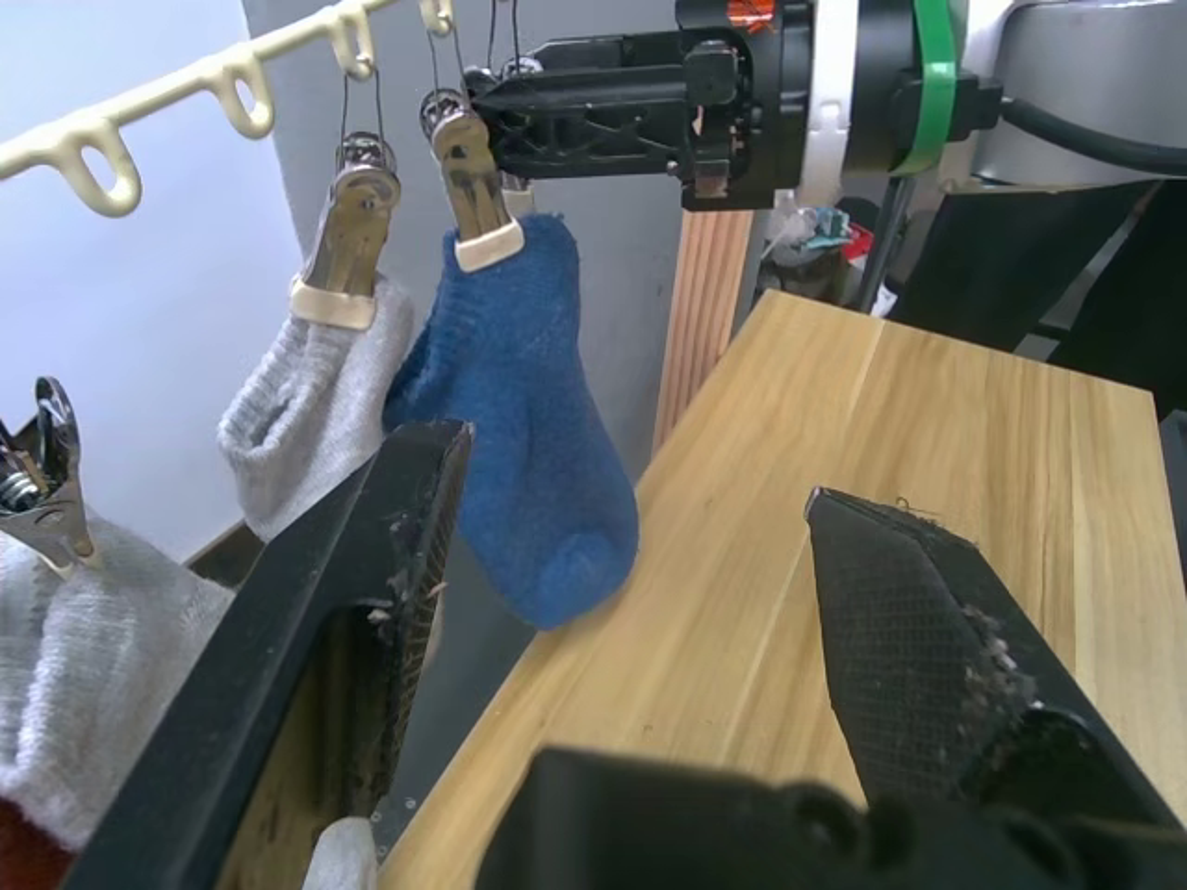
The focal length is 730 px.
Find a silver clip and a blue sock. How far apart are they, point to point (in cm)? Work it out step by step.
Silver clip: pixel (488, 230), depth ≈ 21.2 cm
Blue sock: pixel (549, 518), depth ≈ 29.3 cm
Gap in the image plane ≈ 9.3 cm
Depth gap = 29.3 − 21.2 = 8.1 cm
Total distance = √(gap in the image plane² + depth gap²) = √(9.3² + 8.1²) = 12.3 cm
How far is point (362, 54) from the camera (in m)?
0.191
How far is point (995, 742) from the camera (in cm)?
6.3
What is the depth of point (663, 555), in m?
0.399
